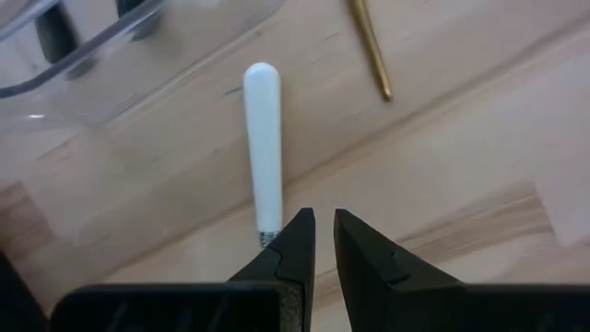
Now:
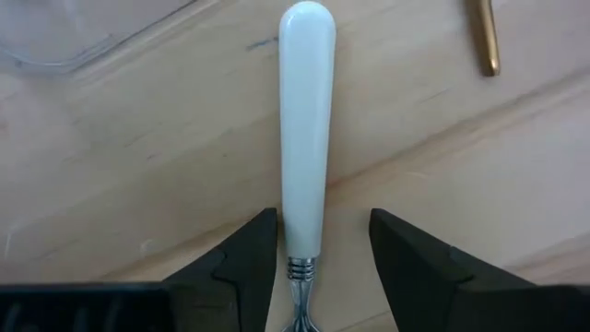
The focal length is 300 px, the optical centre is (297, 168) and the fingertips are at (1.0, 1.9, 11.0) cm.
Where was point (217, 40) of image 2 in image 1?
[203, 91]
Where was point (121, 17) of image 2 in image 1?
[140, 82]
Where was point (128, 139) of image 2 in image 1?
[150, 160]
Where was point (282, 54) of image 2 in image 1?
[246, 99]
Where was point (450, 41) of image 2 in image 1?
[357, 80]
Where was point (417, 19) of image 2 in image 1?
[334, 67]
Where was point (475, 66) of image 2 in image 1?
[378, 95]
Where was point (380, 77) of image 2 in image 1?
[313, 107]
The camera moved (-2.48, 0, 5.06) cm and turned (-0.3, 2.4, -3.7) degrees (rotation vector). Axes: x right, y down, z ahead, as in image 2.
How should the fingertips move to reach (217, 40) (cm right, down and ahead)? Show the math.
Match in image 1: (203, 91)
Lens distortion: small
Corrected for the turn = (203, 91) rotated by (0.3, -2.4, 3.7) degrees = (194, 82)
Shift in y = 82 - 40 = 42 px
Pixels from centre = 82 - 168 = -86 px
Depth = (focal length * move down - pixels from centre * move ahead) / shift = (300 * 0 - (-86) * 5.06) / 42 = (0 - (-435.16)) / 42 = 435.16 / 42 = 10.4 cm
Right of the camera = (x - centre x) * depth / focal length = (217 - 297) * 10.4 / 300 = -2.8 cm
Down from the camera = (y - centre y) * depth / focal length = (40 - 168) * 10.4 / 300 = -4.4 cm
Offset = (right, down, depth) - fingertips = (-2.8, -4.4, 10.4) - (1.0, 1.9, 11.0) = (-3.8, -6.3, -0.6) cm
Would the fingertips close on that exact spot? no
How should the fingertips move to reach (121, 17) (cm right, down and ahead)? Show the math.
Match in image 1: (140, 82)
Lens distortion: small
Corrected for the turn = (140, 82) rotated by (0.3, -2.4, 3.7) degrees = (130, 68)
Shift in y = 68 - 17 = 51 px
Pixels from centre = 68 - 168 = -100 px
Depth = (focal length * move down - pixels from centre * move ahead) / shift = (300 * 0 - (-100) * 5.06) / 51 = (0 - (-506)) / 51 = 506 / 51 = 9.9 cm
Right of the camera = (x - centre x) * depth / focal length = (121 - 297) * 9.9 / 300 = -5.8 cm
Down from the camera = (y - centre y) * depth / focal length = (17 - 168) * 9.9 / 300 = -5.0 cm
Offset = (right, down, depth) - fingertips = (-5.8, -5.0, 9.9) - (1.0, 1.9, 11.0) = (-6.8, -6.9, -1.1) cm
Would the fingertips close on that exact spot? no
